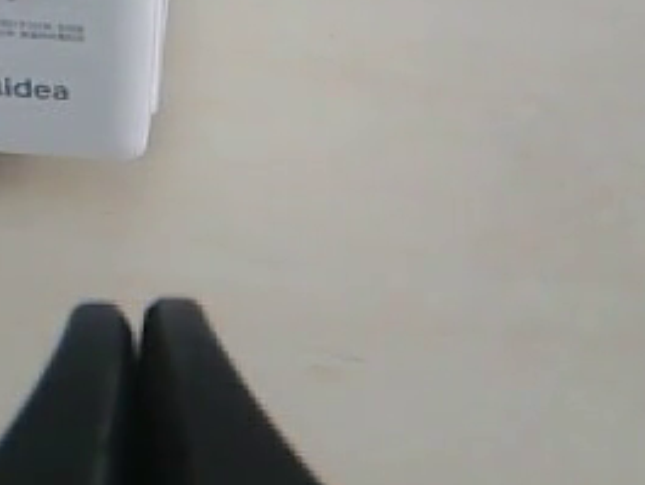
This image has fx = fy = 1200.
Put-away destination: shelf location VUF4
<question>Work out how far the spot at pixel (x=570, y=13) is from the camera's viewpoint. Measure in cm. Number only.</question>
<answer>51.0</answer>
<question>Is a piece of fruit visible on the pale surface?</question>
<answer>No, there is no fruit visible on the pale surface.</answer>
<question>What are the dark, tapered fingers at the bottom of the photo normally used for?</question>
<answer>Grasping and picking up objects</answer>
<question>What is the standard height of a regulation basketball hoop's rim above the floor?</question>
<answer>The rim of a regulation basketball hoop stands 10 feet (about 3.05 metres) above the floor.</answer>
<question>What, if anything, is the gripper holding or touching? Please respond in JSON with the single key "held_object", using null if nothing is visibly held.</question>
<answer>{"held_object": null}</answer>
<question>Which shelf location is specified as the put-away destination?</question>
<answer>The specified shelf location is VUF4.</answer>
